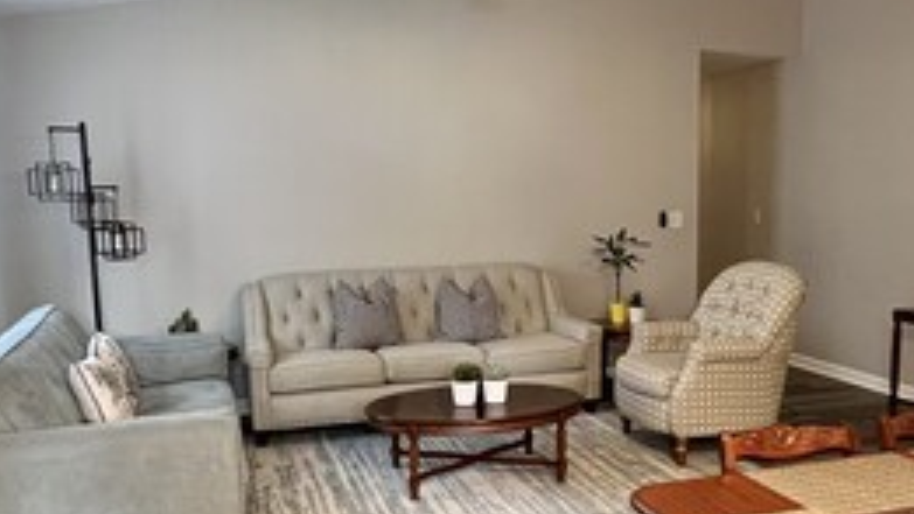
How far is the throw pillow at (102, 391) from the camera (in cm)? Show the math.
Edge pixels: (73, 394), (135, 394)
Actual size: about 23.6 cm
Size in the image = 135 - 73 = 62 px
Focal length: about 920 px
Distance = focal length * actual size / size in the image = 920 * 23.6 / 62 = 350.2 cm
